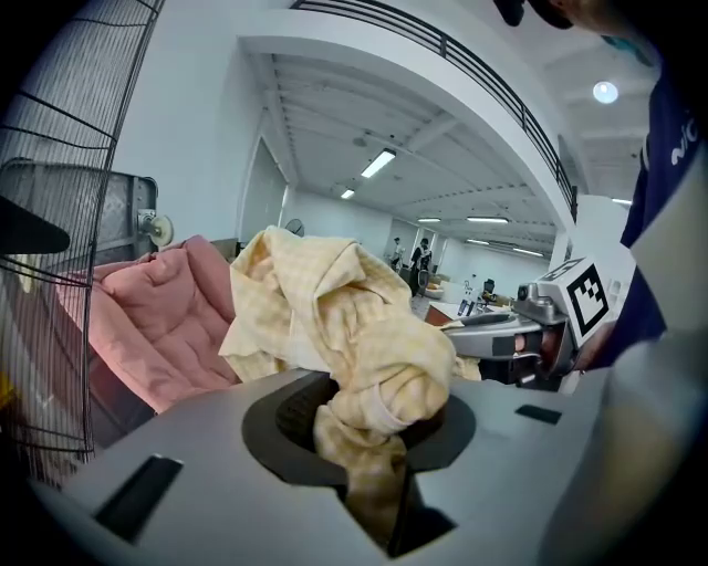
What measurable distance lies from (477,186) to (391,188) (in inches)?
92.84

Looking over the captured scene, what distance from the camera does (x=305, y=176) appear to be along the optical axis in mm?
4804

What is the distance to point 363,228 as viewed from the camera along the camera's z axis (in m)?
5.879

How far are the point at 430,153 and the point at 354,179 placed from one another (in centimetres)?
263.2

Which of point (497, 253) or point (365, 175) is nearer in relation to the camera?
point (365, 175)

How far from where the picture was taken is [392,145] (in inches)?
80.18

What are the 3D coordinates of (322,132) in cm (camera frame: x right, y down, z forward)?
(-53.2, -253.7, 226.2)

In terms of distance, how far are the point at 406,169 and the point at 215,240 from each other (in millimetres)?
3600

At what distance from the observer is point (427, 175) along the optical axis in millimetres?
3039

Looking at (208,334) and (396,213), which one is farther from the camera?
(396,213)

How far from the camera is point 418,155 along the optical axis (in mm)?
2127

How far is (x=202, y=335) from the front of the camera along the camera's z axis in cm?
48.3

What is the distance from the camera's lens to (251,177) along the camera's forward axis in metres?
2.161

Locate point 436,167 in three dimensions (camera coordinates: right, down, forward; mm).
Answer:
(1409, -1935, 2356)

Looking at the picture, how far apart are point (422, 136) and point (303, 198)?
4.859m

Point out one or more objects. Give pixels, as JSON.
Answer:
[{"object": "seat", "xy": [145, 322]}, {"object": "cloth", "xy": [365, 366]}]

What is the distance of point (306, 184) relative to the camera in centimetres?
540.5

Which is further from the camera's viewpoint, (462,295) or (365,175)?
(462,295)
